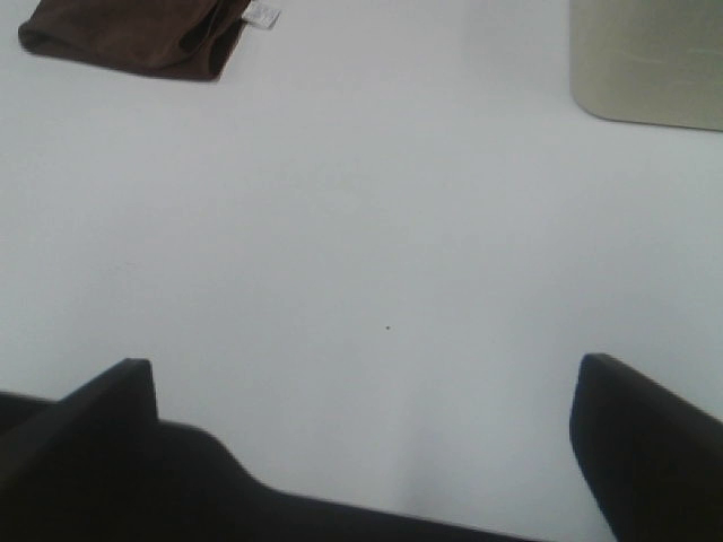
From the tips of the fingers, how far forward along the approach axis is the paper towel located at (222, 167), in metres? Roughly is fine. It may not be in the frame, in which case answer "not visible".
not visible
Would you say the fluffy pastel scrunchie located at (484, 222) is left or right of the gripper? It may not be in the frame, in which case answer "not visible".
not visible
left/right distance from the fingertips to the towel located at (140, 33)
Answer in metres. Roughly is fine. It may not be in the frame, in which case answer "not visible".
left: 0.17 m
